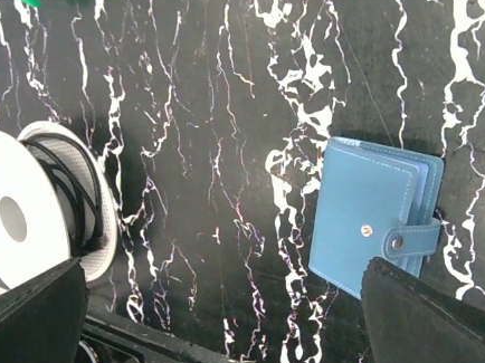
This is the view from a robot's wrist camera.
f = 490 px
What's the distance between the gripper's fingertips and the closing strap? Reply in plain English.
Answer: About 0.208m straight-line.
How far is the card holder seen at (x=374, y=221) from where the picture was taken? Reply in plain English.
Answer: It's about 0.329m away.
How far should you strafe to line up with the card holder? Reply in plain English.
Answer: Just about 0.103m to the right.
